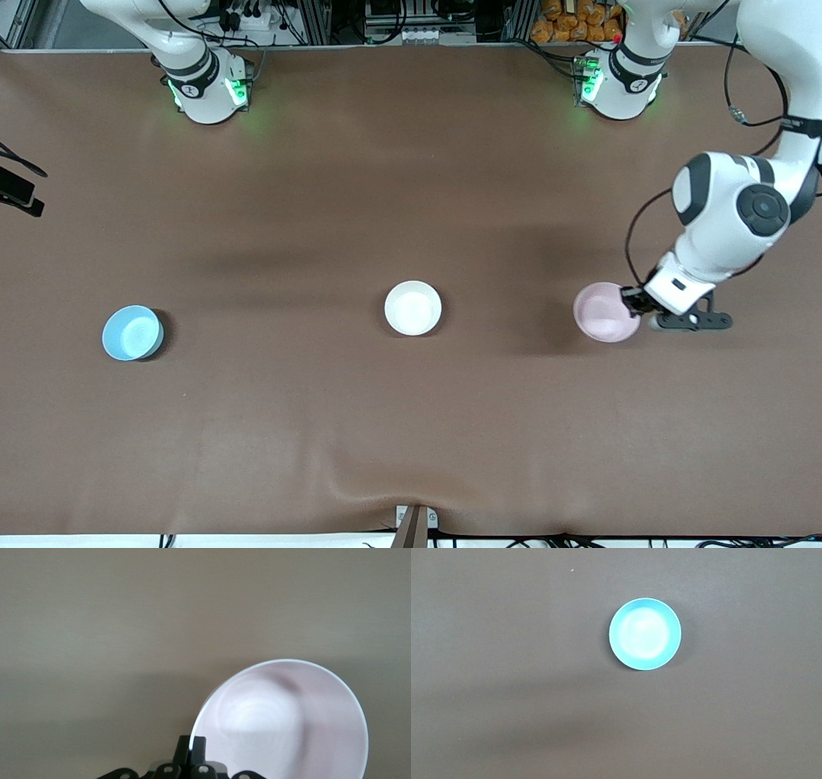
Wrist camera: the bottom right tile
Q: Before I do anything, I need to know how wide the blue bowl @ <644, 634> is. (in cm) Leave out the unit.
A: 13
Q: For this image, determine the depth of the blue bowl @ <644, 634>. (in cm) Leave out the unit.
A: 59
